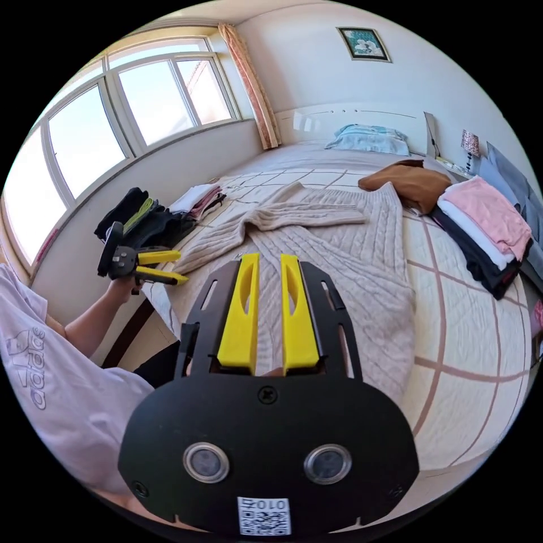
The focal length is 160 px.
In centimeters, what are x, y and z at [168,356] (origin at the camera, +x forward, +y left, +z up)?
(47.5, 38.6, -29.8)

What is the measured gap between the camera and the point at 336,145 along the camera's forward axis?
1214 millimetres

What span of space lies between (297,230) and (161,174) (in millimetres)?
1436

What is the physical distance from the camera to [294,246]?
1.181 ft

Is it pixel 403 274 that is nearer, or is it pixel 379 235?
pixel 403 274

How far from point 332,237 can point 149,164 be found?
1556 millimetres

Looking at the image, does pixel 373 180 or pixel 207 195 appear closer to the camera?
pixel 373 180

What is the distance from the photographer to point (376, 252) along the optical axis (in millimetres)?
298

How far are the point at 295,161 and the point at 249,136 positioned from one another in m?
1.100

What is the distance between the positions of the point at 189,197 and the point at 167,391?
90.0 cm

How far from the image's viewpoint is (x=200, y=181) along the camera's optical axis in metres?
1.326

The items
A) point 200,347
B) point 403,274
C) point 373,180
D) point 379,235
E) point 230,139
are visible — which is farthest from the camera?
point 230,139

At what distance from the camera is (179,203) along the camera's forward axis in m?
0.727

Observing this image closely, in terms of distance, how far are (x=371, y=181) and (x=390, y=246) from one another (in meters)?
0.342

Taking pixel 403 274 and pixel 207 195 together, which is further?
pixel 207 195

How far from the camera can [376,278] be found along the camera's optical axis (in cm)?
23.5

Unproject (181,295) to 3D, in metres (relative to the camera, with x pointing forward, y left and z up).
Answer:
(0.374, 0.237, -0.050)

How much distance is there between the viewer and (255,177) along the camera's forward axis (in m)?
0.963

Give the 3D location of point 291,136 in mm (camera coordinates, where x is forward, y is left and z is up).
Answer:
(1692, -270, 1961)

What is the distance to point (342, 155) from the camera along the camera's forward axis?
99.1 cm

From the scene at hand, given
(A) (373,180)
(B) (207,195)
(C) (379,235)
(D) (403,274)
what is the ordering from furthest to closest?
1. (B) (207,195)
2. (A) (373,180)
3. (C) (379,235)
4. (D) (403,274)

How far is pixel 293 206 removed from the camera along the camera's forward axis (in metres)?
0.507

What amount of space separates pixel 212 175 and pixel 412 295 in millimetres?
1830
